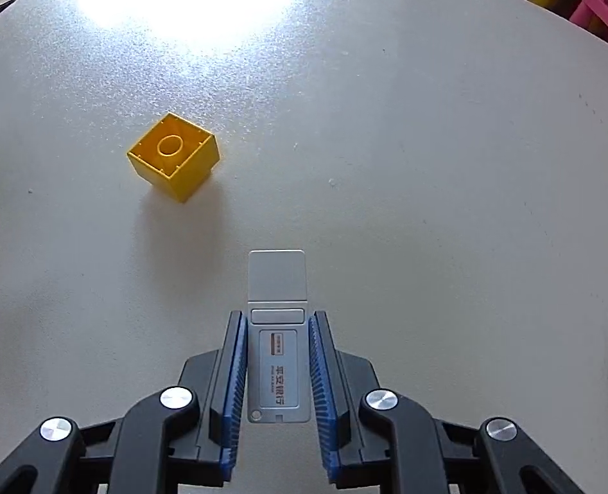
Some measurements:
Measured from the camera, the farther of the block at <175, 156> and the tag at <278, 325> is the block.
The estimated depth of the point at <418, 194> from the camera is 0.191 metres.
The distance of the block at <175, 156> from the tag at <278, 325> is about 0.099 metres.
Measured from the camera, the point at <364, 132> is 0.207 metres away.
